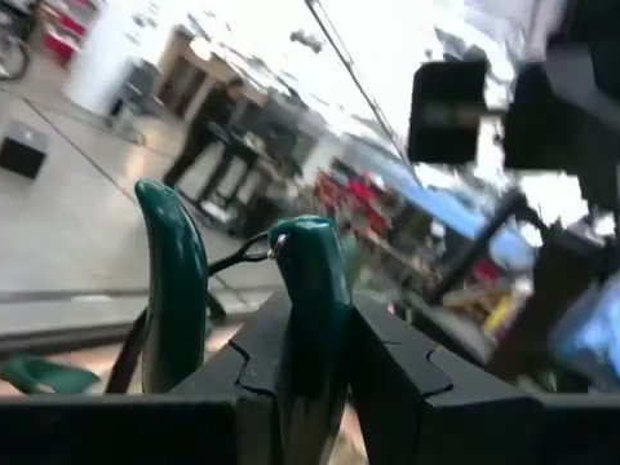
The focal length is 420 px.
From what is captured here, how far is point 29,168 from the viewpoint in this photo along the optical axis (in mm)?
2117

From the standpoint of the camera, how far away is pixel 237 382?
6.0 cm

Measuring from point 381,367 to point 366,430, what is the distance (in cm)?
1.9

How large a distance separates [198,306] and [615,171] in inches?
9.37

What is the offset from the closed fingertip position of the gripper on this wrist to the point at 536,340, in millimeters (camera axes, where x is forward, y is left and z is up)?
(464, -298, -124)

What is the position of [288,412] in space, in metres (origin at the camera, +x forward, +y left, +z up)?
(0.076, 0.004, -0.033)

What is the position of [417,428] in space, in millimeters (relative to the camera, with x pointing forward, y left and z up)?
(61, -15, -28)

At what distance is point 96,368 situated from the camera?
0.420 meters

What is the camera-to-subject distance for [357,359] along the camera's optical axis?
8.8 cm

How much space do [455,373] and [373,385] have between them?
19 mm

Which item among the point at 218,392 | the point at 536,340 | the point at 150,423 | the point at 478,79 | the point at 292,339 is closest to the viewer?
the point at 150,423

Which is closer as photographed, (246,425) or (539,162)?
(246,425)

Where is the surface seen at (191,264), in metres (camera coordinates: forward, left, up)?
(0.098, 0.028, -0.008)

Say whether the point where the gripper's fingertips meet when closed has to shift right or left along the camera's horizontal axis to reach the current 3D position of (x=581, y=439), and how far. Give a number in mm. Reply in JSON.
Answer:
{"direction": "right", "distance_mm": 21}

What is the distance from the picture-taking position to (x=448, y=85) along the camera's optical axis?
0.238 metres

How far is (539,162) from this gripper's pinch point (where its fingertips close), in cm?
19.3

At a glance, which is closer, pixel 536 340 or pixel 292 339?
pixel 292 339

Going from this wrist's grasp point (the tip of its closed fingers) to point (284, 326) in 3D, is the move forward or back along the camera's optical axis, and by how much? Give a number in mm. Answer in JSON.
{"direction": "back", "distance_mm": 27}

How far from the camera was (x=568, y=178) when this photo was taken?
0.240m

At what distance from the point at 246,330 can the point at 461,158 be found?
0.205 meters

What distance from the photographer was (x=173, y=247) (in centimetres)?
9.6

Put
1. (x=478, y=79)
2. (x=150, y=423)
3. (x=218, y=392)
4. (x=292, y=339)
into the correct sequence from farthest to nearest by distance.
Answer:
(x=478, y=79), (x=292, y=339), (x=218, y=392), (x=150, y=423)

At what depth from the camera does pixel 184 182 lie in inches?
141.54

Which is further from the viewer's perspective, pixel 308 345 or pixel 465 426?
pixel 308 345

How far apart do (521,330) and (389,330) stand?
1.904 feet

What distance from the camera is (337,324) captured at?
3.49 inches

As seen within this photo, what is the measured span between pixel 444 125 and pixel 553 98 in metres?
0.057
